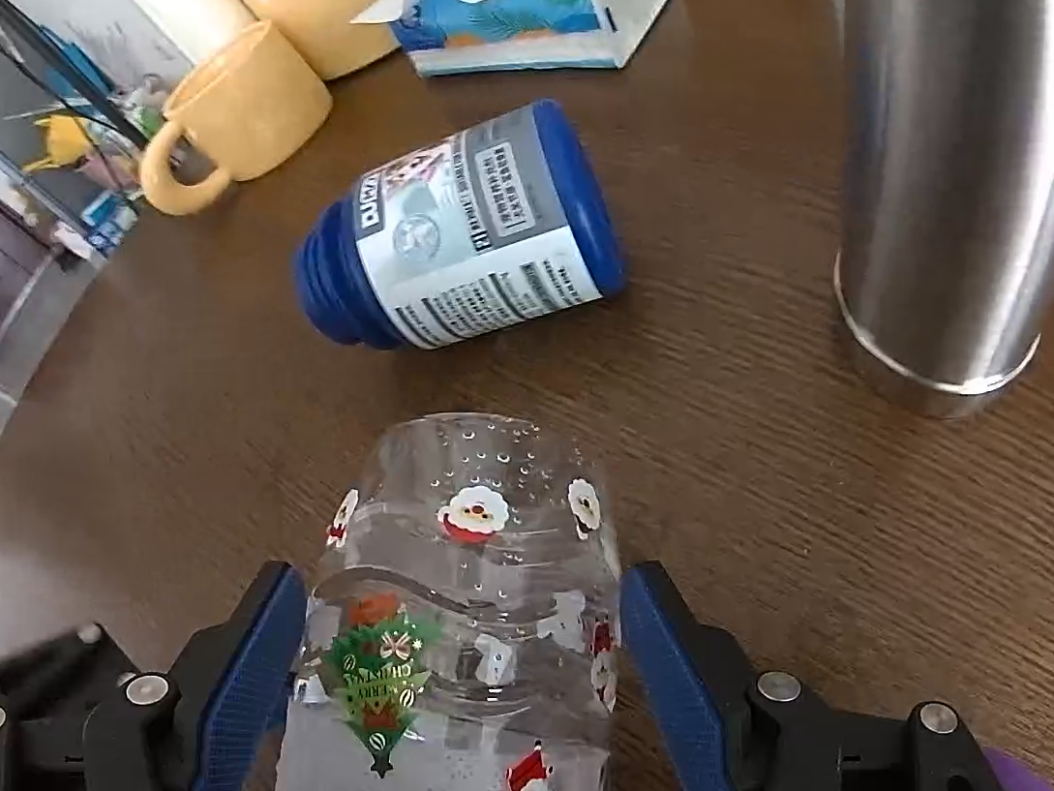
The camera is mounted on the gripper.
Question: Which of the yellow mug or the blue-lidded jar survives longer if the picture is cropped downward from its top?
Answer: the blue-lidded jar

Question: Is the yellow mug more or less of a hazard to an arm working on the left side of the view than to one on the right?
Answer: more

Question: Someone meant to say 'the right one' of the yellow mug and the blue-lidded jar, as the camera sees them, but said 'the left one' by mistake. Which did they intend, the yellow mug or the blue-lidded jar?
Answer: the blue-lidded jar

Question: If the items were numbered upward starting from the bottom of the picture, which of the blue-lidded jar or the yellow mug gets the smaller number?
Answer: the blue-lidded jar

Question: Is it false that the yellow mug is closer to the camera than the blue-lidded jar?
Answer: yes

